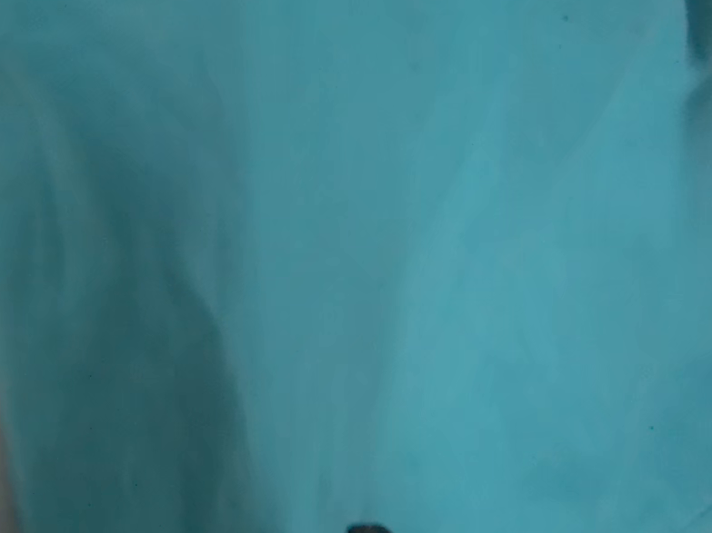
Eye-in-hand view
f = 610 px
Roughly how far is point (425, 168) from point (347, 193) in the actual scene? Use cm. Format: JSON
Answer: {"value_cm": 2.1}
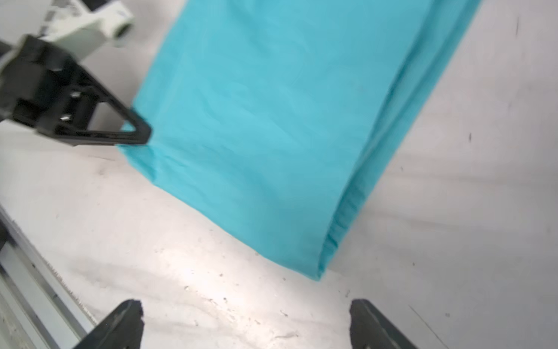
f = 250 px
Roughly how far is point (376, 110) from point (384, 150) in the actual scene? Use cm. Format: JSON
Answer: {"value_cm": 2.9}
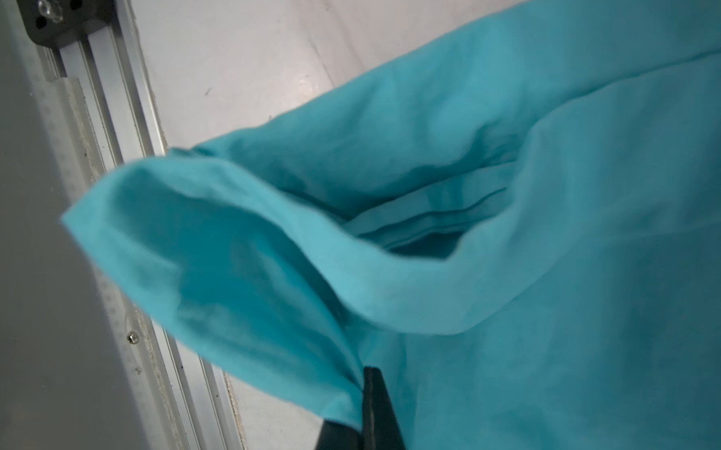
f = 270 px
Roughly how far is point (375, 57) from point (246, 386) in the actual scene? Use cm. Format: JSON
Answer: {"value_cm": 21.9}
